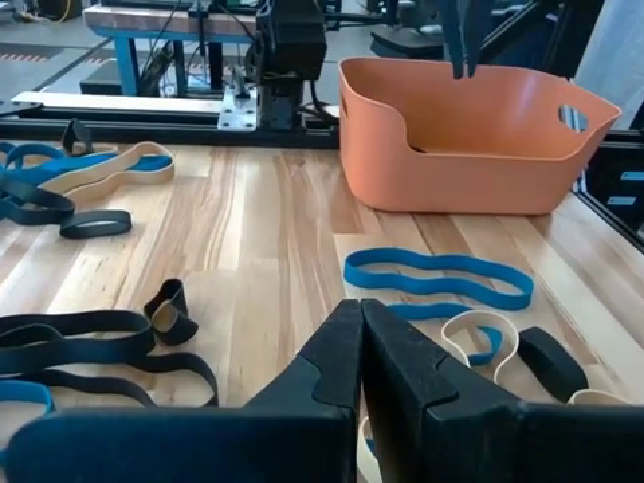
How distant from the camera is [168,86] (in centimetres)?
263.0

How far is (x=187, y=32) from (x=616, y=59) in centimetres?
216.9

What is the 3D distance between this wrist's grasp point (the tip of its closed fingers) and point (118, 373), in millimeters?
222

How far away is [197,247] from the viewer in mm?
390

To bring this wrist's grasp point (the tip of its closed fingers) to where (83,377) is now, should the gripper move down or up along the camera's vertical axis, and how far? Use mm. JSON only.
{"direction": "down", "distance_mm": 62}

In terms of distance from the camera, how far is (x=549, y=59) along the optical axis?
55.8 centimetres

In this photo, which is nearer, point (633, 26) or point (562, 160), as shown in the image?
point (562, 160)

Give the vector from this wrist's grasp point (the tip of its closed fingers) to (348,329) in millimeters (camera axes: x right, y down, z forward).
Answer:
(-5, -3, -24)

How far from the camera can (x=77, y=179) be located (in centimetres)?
44.9

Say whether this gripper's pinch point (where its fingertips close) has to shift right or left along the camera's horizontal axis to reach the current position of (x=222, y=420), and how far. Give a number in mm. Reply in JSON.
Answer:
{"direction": "left", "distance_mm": 18}

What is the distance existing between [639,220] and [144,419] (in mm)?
840

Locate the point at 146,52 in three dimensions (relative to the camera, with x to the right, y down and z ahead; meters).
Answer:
(-0.716, -0.770, 1.774)

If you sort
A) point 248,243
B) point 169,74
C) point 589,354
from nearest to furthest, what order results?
point 589,354 → point 248,243 → point 169,74

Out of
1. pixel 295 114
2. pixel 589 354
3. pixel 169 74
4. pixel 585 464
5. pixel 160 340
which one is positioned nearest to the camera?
pixel 585 464

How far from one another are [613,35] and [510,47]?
2.289 meters

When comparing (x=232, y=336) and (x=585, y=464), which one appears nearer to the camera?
(x=585, y=464)

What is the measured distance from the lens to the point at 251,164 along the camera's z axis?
53.7 centimetres

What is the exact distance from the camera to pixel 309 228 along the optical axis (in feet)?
1.405

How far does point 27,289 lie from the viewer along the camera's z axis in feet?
1.082

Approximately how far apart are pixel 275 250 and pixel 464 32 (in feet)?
0.745

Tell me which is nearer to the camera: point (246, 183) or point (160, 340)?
point (160, 340)

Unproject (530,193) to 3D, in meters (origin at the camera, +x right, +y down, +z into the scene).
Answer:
(0.217, -0.050, 0.451)

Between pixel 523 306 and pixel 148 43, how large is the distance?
1.874 metres

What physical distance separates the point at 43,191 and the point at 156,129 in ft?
0.629

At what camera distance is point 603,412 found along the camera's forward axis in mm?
35

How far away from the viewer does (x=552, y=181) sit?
0.442m

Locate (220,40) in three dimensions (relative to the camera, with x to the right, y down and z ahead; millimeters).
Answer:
(-353, -699, 1516)
